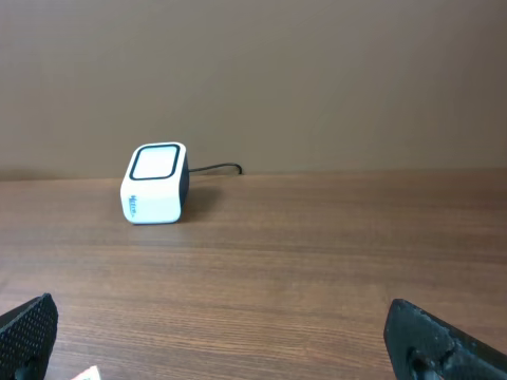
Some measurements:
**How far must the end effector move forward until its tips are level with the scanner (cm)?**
38.6 centimeters

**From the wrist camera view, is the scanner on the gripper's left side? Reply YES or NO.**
YES

